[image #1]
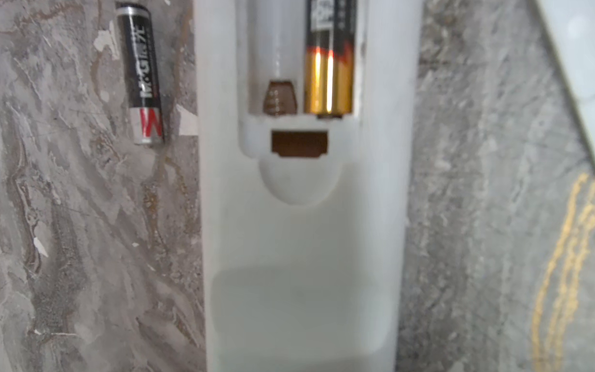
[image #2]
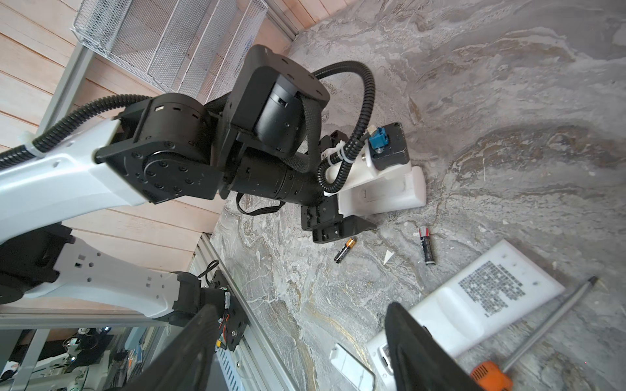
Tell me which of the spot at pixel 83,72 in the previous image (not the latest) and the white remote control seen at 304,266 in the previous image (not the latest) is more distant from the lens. spot at pixel 83,72 in the previous image (not the latest)
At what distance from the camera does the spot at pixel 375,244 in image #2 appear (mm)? 304
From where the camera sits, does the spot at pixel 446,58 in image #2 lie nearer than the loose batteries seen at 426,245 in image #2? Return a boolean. false
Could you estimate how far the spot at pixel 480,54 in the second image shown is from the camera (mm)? 283
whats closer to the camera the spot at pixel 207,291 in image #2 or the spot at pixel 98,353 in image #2 spot at pixel 207,291 in image #2
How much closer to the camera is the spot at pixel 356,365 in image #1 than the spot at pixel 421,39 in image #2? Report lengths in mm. 285
